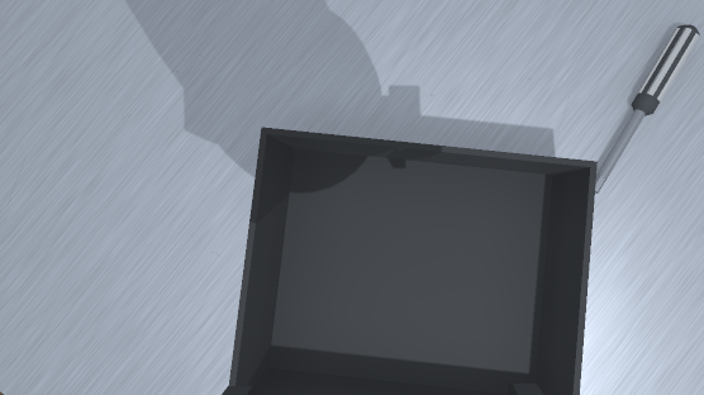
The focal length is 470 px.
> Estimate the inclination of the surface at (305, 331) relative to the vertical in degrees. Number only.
90
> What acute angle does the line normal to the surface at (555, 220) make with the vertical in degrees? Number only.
89
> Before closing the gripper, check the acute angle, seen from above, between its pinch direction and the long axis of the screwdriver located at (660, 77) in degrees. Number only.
58
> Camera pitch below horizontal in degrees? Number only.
83
